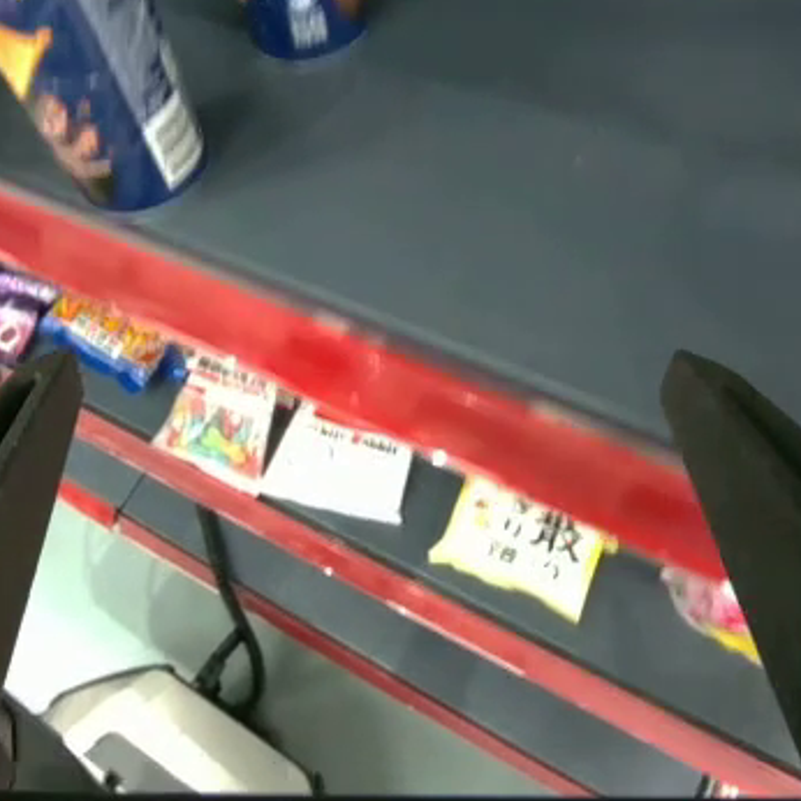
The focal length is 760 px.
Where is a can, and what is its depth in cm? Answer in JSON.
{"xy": [72, 40], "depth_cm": 26.3}
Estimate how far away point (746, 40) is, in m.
0.334
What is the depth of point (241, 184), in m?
0.342
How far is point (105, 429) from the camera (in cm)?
80.7
